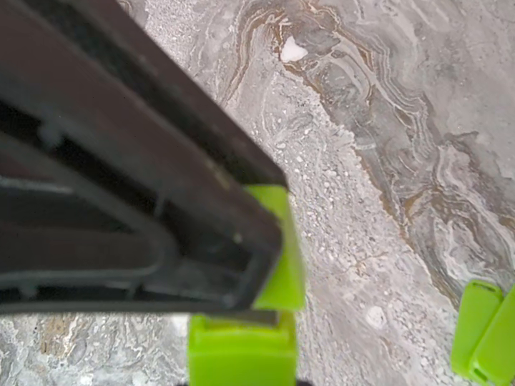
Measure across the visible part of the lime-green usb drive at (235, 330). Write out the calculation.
Physical span: about 1.8 cm
Endpoints: (188, 326), (296, 337)
Apparent span = sqrt((296 - 188)^2 + (337 - 326)^2) = 109 px
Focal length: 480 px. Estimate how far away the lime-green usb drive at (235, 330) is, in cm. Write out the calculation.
Distance from the camera = focal length * physical span / apparent span = 480 * 1.8 / 109 = 7.9 cm
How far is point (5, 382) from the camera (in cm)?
30.5
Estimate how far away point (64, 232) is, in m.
0.07
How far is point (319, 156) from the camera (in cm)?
30.6
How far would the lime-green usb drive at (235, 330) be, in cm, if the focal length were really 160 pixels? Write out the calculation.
Distance from the camera = focal length * physical span / apparent span = 160 * 1.8 / 109 = 2.6 cm
